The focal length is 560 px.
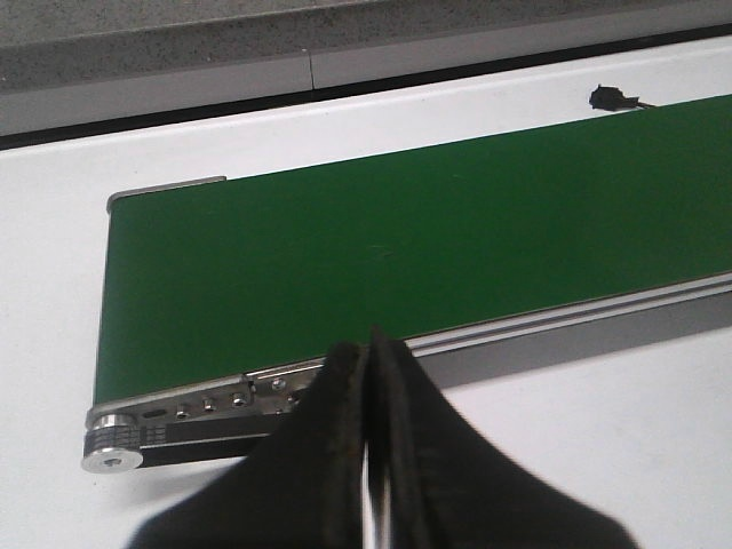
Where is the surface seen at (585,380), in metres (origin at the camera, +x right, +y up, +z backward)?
(0.139, -0.083, -0.359)

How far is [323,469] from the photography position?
0.069m

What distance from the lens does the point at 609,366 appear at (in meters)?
0.364

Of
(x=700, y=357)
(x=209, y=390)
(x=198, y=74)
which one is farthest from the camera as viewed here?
(x=198, y=74)

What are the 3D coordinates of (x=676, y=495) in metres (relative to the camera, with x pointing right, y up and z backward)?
(0.172, -0.137, -0.313)

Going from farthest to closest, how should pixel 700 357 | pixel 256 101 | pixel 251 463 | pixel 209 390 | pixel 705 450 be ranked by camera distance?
1. pixel 256 101
2. pixel 700 357
3. pixel 705 450
4. pixel 209 390
5. pixel 251 463

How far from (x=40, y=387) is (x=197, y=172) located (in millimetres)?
212

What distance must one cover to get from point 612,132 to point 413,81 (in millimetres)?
224

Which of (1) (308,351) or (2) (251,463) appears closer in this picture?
(2) (251,463)

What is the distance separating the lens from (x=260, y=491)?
64 mm

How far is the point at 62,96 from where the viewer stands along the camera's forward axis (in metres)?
0.496

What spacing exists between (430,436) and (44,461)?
341mm

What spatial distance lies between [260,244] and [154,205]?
81 mm

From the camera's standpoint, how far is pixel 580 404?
1.145 ft

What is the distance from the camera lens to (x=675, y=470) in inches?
12.67

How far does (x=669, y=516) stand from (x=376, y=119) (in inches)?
15.20

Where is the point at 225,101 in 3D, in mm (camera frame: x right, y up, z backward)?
(-135, 142, -540)

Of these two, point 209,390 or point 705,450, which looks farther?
point 705,450

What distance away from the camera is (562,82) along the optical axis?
0.566 meters

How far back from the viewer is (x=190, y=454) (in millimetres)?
293

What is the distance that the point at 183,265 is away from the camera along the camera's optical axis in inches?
13.46

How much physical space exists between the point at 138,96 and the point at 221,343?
31.0 centimetres

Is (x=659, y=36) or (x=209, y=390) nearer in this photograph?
(x=209, y=390)
